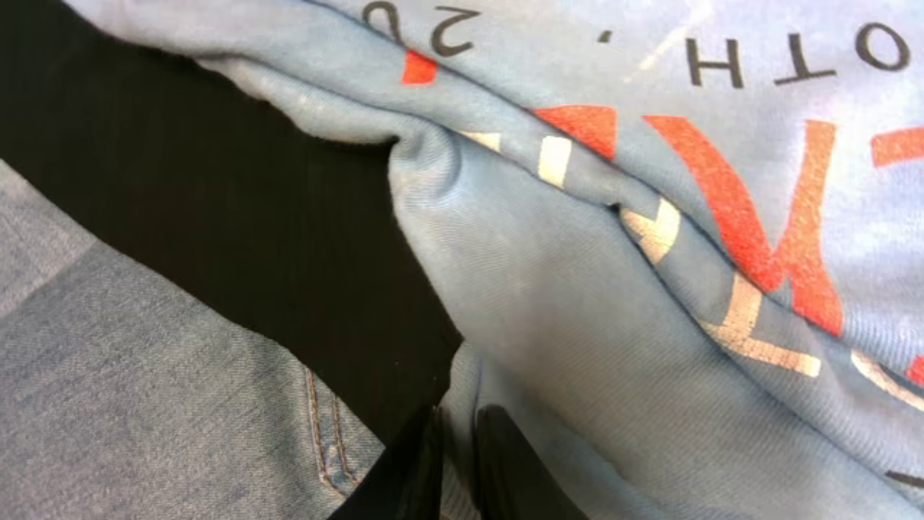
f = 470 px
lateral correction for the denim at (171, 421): left
